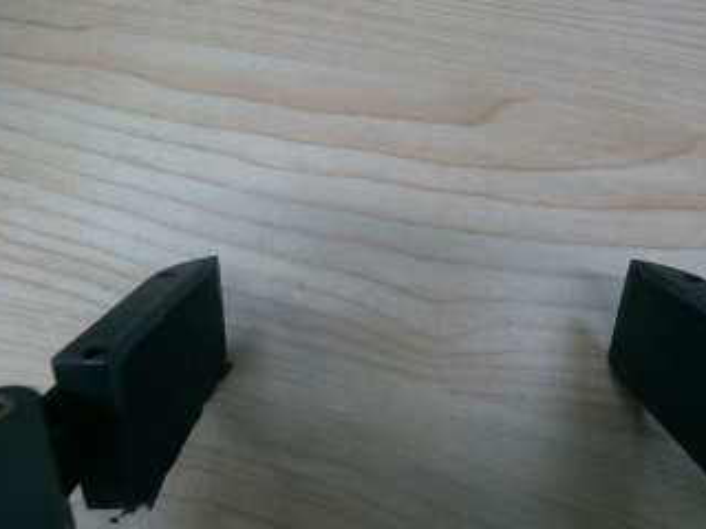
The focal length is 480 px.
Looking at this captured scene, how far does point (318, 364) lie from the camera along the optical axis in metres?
0.10

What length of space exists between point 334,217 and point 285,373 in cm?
4.0

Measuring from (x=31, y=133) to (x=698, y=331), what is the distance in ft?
0.53

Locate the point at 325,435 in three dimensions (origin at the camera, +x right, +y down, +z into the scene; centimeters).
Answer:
(-0.5, 3.3, 9.4)

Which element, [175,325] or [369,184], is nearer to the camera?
[175,325]

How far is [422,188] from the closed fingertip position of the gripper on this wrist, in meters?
0.03

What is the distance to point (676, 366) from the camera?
0.07 m

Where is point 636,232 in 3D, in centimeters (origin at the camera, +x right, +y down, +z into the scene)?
(6.8, -0.8, 11.3)

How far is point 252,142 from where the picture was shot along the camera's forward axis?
130mm

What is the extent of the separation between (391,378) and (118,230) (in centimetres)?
7.5

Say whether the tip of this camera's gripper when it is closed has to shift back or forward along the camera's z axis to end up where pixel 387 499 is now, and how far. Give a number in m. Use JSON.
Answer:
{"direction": "back", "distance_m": 0.024}

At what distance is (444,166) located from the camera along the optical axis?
12.4cm

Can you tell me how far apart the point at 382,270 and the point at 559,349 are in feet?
0.14

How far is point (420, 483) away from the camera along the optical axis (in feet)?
0.29

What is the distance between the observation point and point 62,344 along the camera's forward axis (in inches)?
4.12

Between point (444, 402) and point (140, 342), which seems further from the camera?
point (444, 402)

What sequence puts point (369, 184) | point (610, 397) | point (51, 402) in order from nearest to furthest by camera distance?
point (51, 402) < point (610, 397) < point (369, 184)

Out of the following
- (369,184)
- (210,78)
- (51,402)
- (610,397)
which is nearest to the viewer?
(51,402)

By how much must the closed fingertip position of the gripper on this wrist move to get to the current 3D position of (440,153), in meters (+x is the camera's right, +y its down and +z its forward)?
(0.010, -0.036, 0.014)

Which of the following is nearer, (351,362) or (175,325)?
(175,325)

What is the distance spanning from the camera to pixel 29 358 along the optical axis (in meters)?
0.10

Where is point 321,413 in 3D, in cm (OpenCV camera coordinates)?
(-0.6, 3.0, 9.6)

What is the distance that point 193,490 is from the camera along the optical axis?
9.1 centimetres

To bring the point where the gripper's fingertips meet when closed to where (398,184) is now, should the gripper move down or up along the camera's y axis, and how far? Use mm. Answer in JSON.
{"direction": "up", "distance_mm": 27}

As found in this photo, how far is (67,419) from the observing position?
0.06 metres

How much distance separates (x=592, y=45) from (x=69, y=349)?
0.16 meters

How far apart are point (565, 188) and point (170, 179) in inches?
3.98
